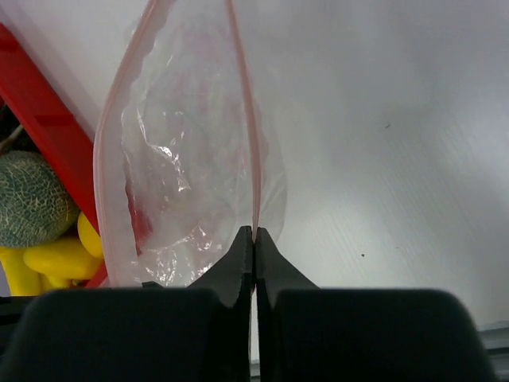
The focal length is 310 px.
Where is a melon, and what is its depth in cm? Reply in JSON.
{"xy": [37, 208], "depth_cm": 34.8}
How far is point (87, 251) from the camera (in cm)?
42.0
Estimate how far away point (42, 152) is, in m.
0.37
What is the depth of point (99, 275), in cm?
38.6
